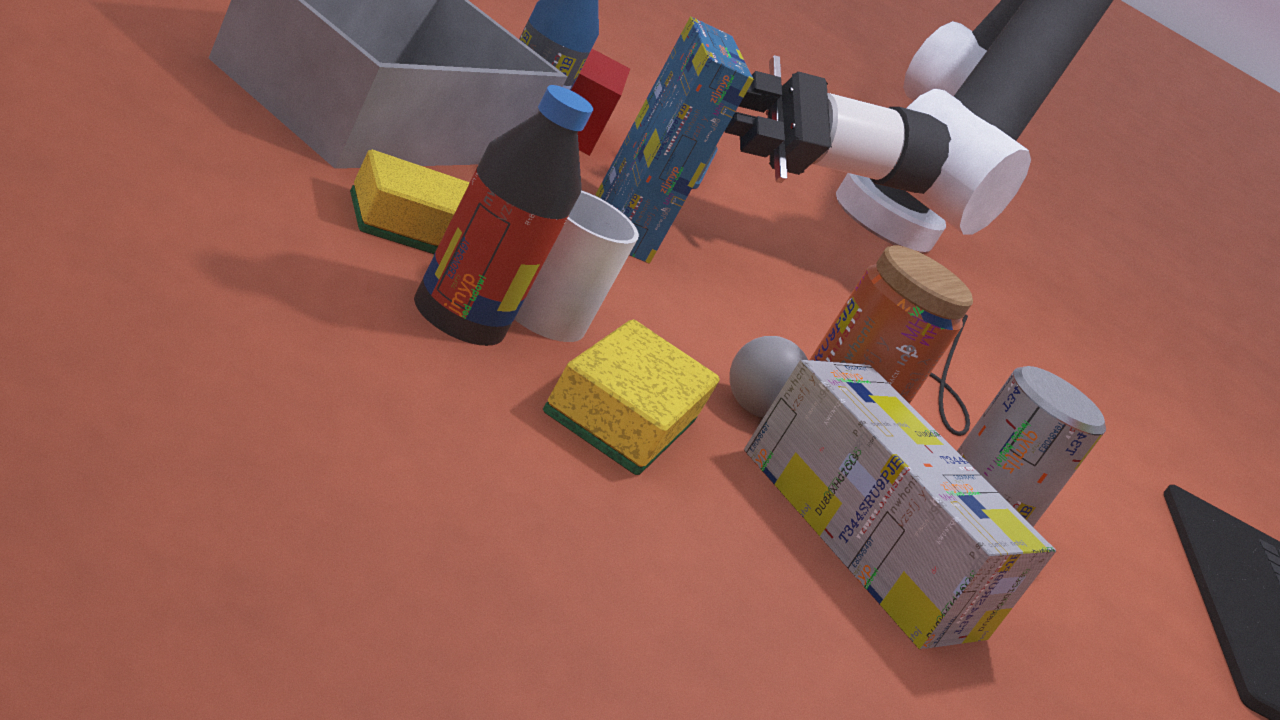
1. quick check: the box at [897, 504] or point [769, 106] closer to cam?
The box at [897, 504].
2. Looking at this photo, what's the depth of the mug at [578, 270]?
38.6 inches.
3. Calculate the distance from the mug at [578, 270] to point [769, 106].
13.9 inches.
